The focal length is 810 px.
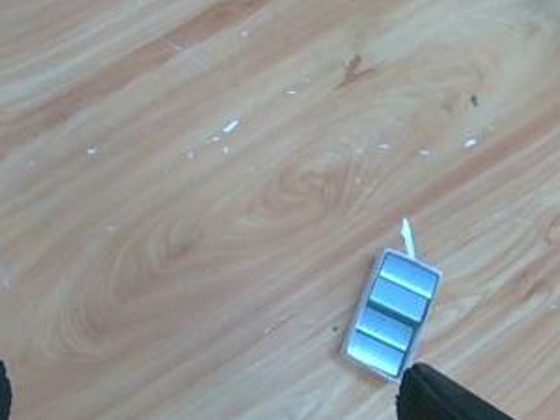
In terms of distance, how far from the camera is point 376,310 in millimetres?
377

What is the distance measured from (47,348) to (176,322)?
59 millimetres

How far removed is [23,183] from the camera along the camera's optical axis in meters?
0.371

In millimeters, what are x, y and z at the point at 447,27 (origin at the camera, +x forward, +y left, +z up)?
(457, -89, 98)

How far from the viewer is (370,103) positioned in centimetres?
42.8

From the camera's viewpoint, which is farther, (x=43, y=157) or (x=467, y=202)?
(x=467, y=202)

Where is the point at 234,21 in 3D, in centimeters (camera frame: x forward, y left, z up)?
(42.9, 2.5, 9.8)

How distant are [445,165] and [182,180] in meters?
0.136

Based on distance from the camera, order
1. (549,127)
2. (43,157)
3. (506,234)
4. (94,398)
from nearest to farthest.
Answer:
(94,398), (43,157), (506,234), (549,127)

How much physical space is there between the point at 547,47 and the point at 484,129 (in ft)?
0.225

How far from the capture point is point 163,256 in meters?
0.374

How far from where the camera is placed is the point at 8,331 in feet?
1.132

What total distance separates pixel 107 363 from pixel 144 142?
11.0 cm

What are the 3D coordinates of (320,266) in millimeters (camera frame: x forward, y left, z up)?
(389, -18, -27)

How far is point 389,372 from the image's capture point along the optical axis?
1.209ft

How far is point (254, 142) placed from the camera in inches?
15.97

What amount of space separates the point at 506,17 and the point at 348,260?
0.176 metres

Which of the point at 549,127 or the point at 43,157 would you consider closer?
the point at 43,157

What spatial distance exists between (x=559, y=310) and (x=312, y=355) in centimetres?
12.9

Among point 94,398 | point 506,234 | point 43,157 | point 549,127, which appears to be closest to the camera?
point 94,398

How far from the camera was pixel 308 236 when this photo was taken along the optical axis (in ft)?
1.292

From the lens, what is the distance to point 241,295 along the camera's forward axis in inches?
14.76
